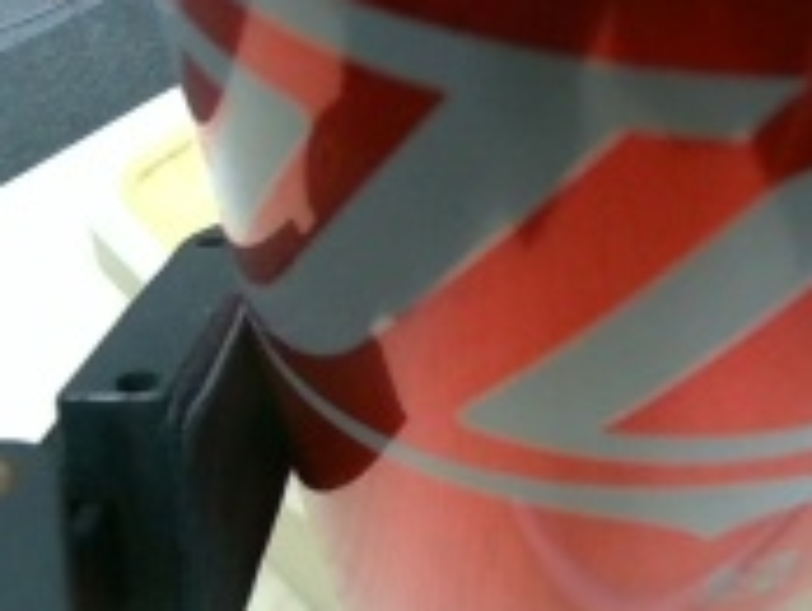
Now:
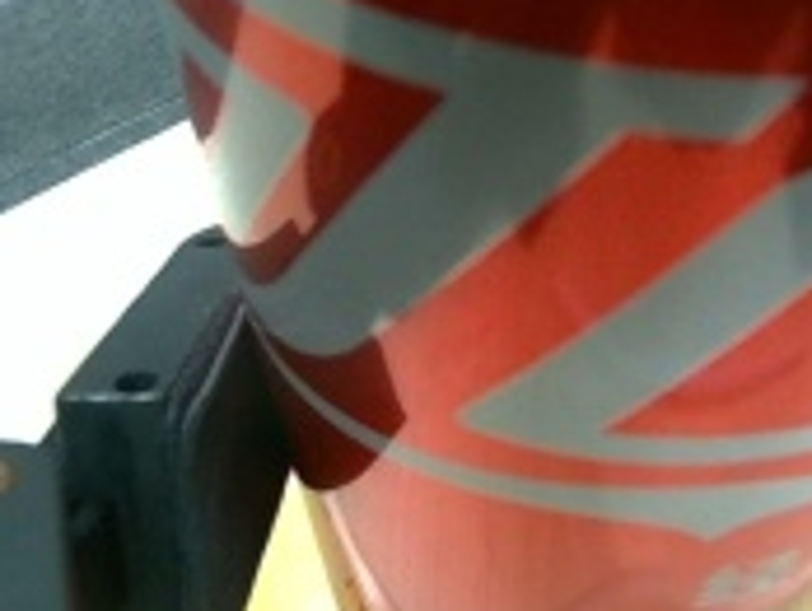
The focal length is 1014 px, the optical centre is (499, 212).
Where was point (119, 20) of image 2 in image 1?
[121, 51]
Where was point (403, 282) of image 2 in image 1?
on the gripper
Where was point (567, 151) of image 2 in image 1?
on the gripper
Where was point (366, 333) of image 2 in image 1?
on the gripper
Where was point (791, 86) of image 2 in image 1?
on the gripper
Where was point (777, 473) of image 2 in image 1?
on the gripper
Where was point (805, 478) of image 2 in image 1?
on the gripper
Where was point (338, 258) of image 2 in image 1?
on the gripper
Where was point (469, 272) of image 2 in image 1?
on the gripper
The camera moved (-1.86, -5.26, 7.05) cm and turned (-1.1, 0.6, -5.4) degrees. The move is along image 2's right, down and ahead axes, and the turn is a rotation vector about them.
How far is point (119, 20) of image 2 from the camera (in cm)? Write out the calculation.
Match in image 1: (121, 51)
Lens distortion: small
With the camera's turn undone = (121, 51) rotated by (1.1, -0.6, 5.4) degrees = (125, -5)
Parallax in y = -5 - 20 = -25 px
Pixels from centre = -5 - 212 = -217 px
Depth = (focal length · move down - pixels from centre · move ahead) / parallax = (1014 · (-5.26) - (-217) · 7.05) / (-25) = (-5333.64 - (-1529.85)) / (-25) = -3803.79 / (-25) = 152.2 cm
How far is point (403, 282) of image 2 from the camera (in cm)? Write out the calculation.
Match in image 1: it moves with the camera, so can't triangulate
Depth by eye ≈ 5.5 cm
